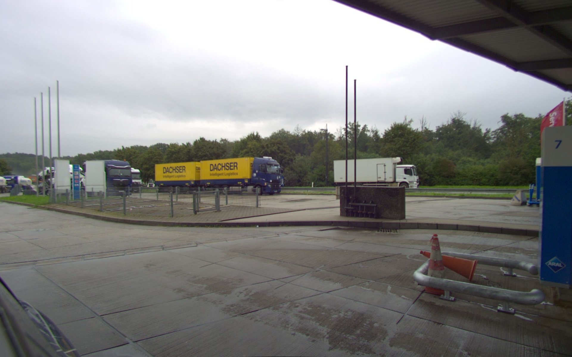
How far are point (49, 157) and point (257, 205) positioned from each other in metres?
23.4

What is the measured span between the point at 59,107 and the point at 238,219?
79.2ft

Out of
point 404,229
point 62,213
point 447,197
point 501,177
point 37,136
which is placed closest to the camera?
point 404,229

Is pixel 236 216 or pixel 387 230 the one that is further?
pixel 236 216

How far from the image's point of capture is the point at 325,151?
48.3m

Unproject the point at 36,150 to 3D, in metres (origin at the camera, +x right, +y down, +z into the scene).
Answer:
(-24.69, -2.67, 29.93)

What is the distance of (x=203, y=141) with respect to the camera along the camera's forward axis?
6470 centimetres

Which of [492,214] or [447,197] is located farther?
[447,197]

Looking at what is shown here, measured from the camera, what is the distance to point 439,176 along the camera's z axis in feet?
133

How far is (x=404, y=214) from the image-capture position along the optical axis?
31.8 feet

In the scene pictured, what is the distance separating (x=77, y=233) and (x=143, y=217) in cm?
262

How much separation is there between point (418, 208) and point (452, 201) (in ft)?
21.5

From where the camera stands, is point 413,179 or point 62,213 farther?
point 413,179

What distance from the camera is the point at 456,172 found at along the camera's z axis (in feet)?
133

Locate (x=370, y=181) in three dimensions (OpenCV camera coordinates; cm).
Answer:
(1091, 46, 3667)

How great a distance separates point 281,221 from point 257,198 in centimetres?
493

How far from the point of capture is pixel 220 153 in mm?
59473

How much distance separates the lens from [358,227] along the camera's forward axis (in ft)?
30.8

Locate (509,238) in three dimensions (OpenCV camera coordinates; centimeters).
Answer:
(549, 142, 717)

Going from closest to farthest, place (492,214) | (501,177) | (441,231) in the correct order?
(441,231) → (492,214) → (501,177)

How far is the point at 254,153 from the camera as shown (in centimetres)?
5260

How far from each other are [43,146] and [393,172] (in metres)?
37.0

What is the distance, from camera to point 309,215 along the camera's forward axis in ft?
37.3
